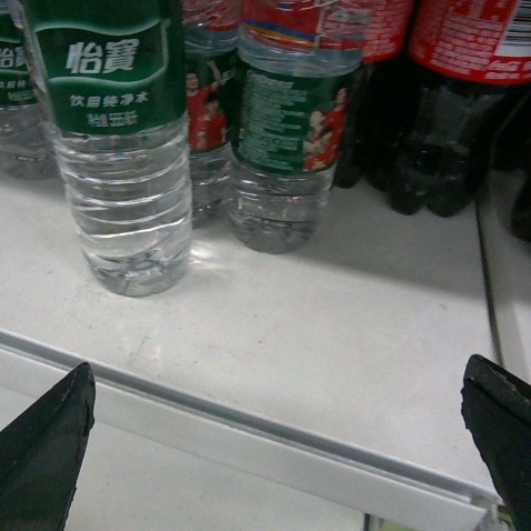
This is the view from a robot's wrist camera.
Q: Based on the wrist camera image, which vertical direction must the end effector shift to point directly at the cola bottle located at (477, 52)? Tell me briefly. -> Go up to aim at the cola bottle located at (477, 52).
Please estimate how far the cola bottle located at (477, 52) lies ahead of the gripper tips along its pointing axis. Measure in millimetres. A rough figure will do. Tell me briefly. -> Close to 187 mm.
